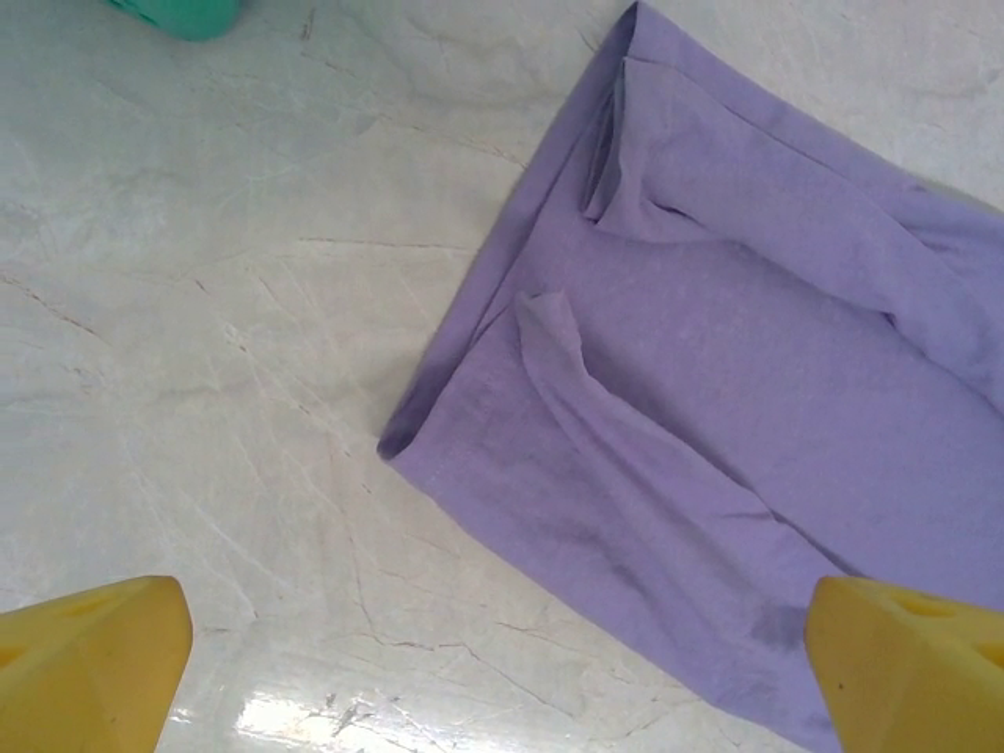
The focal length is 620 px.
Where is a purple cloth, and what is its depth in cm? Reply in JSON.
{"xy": [706, 391], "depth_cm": 27.6}
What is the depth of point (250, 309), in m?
0.23
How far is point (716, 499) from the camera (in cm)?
27.5
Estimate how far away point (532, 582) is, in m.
0.26
